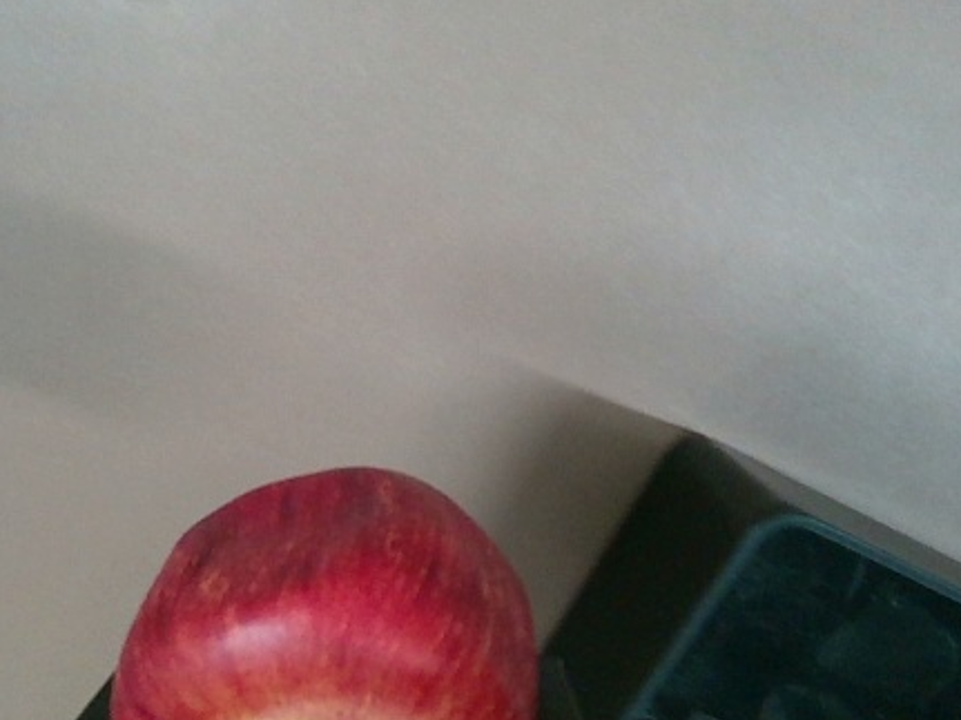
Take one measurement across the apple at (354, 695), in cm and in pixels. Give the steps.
Actual size ≈ 6.3 cm
Edge pixels: (112, 695), (536, 695)
Size in the image = 536 − 112 = 424 px
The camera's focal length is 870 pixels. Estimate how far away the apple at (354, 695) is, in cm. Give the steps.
Distance from the camera = focal length × actual size ÷ size in the image = 870 × 6.3 ÷ 424 = 12.9 cm
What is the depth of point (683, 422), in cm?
34.5
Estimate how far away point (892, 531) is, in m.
0.33
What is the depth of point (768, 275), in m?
0.33
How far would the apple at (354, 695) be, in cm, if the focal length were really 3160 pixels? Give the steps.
Distance from the camera = focal length × actual size ÷ size in the image = 3160 × 6.3 ÷ 424 = 47.0 cm
